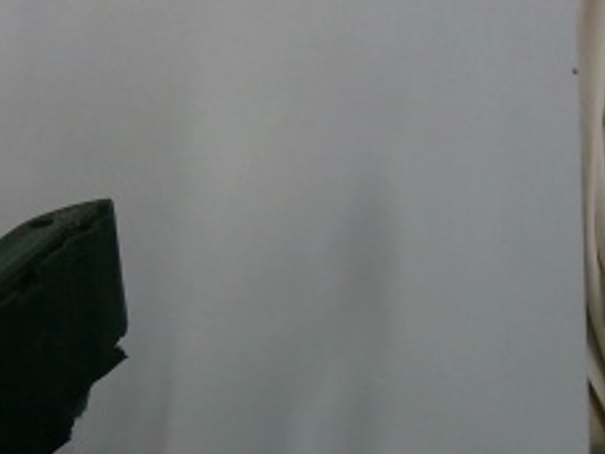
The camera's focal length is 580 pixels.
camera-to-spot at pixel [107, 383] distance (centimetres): 19.4
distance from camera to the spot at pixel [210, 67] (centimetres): 21.7
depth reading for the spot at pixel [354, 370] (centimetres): 19.8
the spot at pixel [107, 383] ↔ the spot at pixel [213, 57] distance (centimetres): 12.1
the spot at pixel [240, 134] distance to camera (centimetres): 21.3
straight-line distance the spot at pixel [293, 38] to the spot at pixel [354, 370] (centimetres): 12.6
